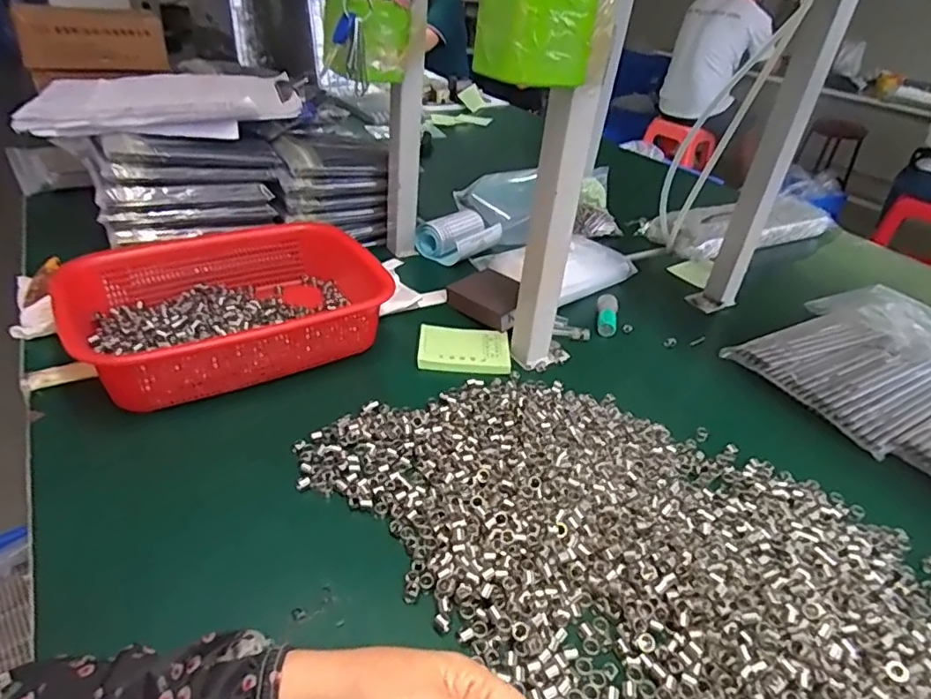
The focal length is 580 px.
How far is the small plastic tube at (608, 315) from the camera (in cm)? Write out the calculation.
Edges: (608, 293), (607, 338)
Real size: about 5.3 cm
Size in pixels = sqrt((608 - 607)^2 + (338 - 293)^2) = 45 px
Depth = focal length * real size / size in pixels = 580 * 5.3 / 45 = 68.3 cm
